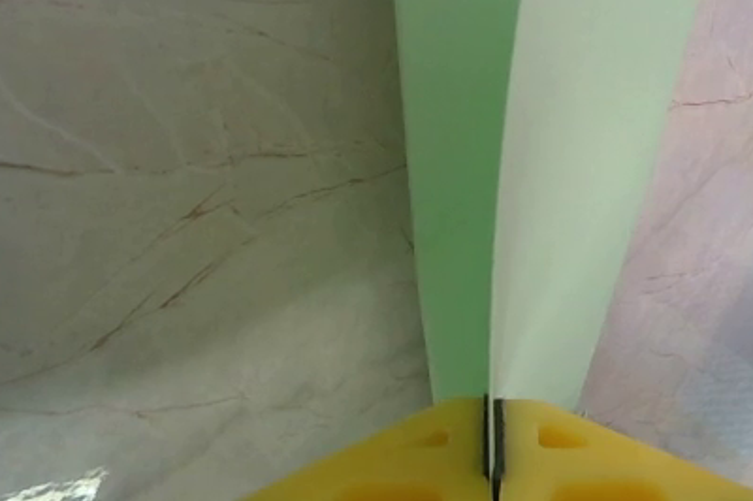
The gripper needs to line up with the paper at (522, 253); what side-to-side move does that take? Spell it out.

Five millimetres to the right.

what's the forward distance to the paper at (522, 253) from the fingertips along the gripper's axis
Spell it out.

Forty-one millimetres.

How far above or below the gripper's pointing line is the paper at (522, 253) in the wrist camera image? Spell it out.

One millimetre up.

